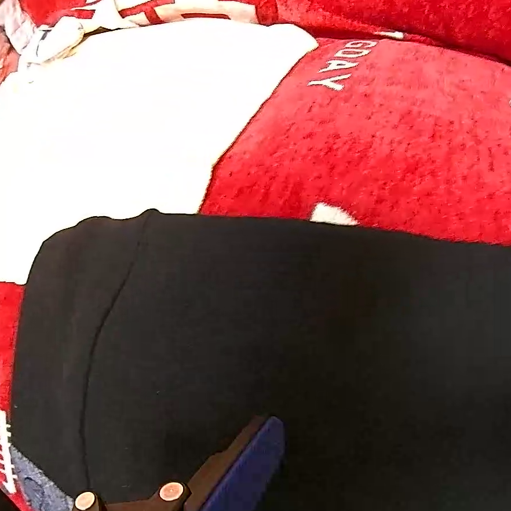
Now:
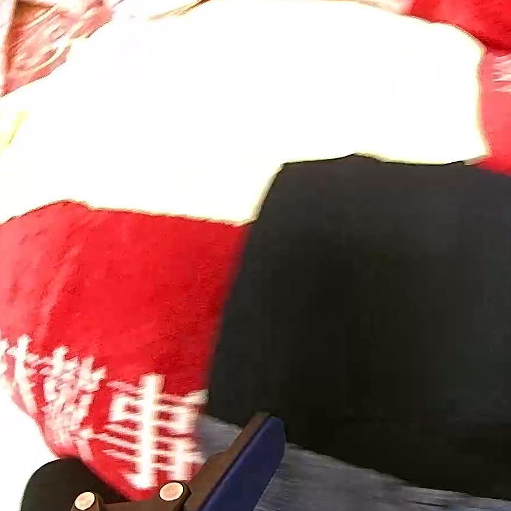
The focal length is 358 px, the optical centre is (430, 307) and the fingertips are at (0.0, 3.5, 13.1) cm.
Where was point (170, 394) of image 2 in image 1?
[9, 424]
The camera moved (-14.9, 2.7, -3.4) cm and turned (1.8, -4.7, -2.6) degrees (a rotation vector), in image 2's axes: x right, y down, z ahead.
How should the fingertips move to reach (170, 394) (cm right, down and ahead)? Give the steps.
Match in image 1: (9, 424)
Lens distortion: too large to triangulate
Estimated depth ~ 13.4 cm
Right of the camera ~ -12.5 cm
Down from the camera ~ 4.2 cm
From the fingertips = (right, down, depth) - fingertips = (-12.5, 4.2, 13.4) - (0.0, 3.5, 13.1) = (-12.5, 0.7, 0.3) cm
Between the fingers? no
